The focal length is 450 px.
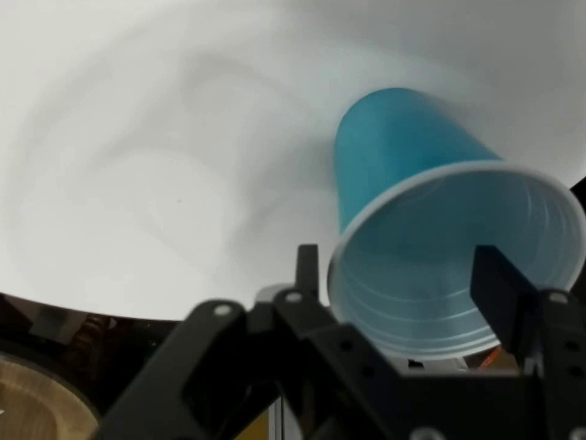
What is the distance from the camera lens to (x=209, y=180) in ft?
0.89

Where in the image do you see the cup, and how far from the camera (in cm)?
(401, 135), 17.8 cm

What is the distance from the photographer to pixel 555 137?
0.26 meters

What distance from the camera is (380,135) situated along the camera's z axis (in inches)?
7.37

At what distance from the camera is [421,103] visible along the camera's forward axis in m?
0.22

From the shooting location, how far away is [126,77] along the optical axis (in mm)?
232

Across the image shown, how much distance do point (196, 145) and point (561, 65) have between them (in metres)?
0.20

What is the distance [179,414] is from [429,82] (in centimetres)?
21.3

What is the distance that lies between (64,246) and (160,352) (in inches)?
8.86

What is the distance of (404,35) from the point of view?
224 mm

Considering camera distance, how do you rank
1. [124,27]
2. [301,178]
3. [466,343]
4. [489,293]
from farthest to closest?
[301,178] → [124,27] → [466,343] → [489,293]

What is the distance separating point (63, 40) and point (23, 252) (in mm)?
144

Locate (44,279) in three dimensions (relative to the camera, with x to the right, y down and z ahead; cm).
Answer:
(-16.6, 4.0, 30.9)

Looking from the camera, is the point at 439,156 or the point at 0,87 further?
the point at 0,87

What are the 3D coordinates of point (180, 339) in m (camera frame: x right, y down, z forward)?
(-0.026, 0.028, 0.105)

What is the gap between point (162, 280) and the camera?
31.4 centimetres

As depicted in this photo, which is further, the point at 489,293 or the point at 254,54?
the point at 254,54

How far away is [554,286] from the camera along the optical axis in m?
0.17
